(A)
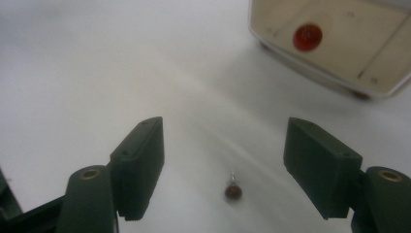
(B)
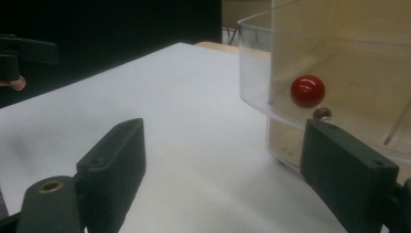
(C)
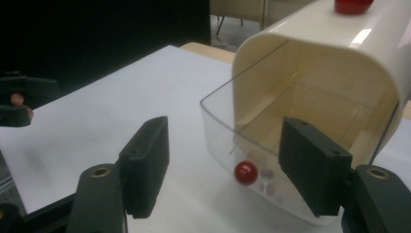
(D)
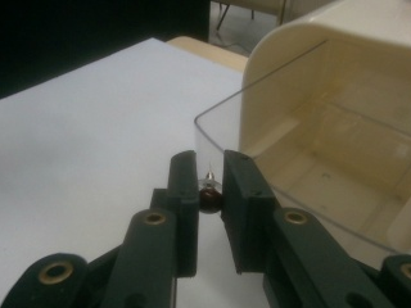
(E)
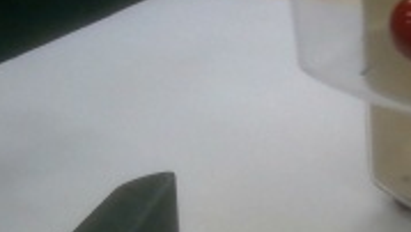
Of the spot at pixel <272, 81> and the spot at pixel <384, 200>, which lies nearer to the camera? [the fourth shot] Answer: the spot at pixel <272, 81>
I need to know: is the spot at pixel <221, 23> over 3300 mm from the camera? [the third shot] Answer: no
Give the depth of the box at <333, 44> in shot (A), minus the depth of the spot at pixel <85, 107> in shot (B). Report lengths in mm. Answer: -254 mm
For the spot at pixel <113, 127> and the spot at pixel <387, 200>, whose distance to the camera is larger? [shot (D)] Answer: the spot at pixel <113, 127>
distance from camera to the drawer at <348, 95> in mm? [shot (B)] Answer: around 119 mm
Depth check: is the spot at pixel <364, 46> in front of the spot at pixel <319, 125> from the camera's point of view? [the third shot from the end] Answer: yes
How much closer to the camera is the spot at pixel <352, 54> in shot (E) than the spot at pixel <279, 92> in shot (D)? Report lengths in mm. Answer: 65 mm
